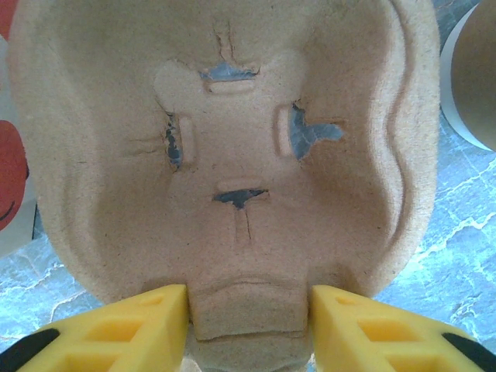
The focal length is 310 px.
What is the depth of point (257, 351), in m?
0.09
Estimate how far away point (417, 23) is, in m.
0.07
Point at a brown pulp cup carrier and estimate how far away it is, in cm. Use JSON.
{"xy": [233, 155], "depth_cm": 11.4}
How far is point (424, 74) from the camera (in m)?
0.07
